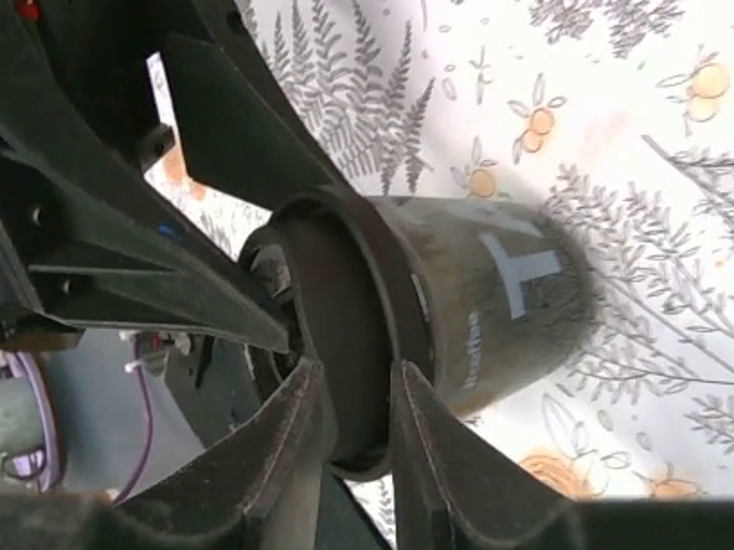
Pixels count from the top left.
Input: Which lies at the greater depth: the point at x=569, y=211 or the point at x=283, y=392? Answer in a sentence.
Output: The farther one is the point at x=569, y=211.
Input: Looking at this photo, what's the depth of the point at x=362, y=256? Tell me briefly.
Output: Looks like 189 mm.
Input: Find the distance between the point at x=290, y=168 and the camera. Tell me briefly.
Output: 236 mm, roughly.
